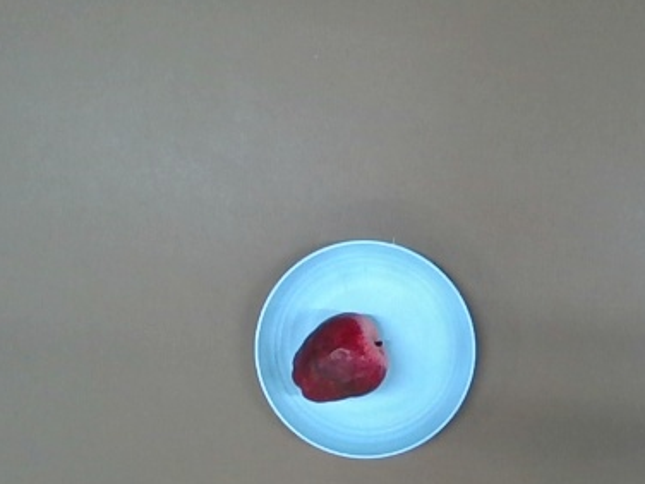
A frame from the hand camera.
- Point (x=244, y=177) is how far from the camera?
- It's 63.1 centimetres away.
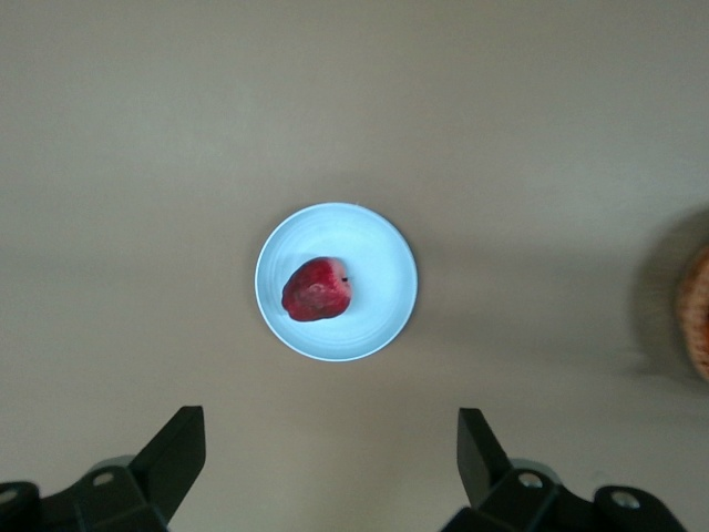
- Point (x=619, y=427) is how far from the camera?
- It's 58.2 centimetres away.
